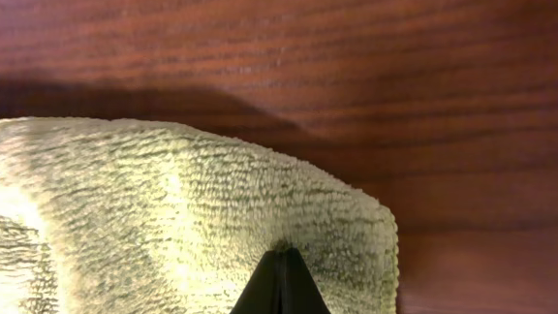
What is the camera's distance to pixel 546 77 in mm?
88

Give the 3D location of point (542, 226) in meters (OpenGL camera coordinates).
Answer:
(0.076, -0.020, -0.090)

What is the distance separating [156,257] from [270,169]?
0.054 meters

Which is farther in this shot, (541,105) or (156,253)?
(156,253)

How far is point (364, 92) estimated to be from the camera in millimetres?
99

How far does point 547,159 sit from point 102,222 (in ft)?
0.472

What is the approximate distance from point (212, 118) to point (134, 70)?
0.037 m

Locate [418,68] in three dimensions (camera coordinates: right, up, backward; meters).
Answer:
(0.042, 0.027, -0.095)

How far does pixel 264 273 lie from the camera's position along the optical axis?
0.077 metres

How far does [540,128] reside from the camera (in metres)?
0.089

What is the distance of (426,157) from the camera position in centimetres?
9.6

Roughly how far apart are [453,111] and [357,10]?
0.141 feet

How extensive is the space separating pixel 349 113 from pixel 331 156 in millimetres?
15

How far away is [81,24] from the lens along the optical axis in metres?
0.123

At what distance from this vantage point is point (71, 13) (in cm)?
12.4

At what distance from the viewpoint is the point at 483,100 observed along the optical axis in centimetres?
9.2

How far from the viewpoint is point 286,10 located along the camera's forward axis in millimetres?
104

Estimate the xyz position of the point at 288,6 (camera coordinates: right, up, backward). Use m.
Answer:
(0.003, 0.050, -0.104)

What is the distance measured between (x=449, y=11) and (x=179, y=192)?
100 mm
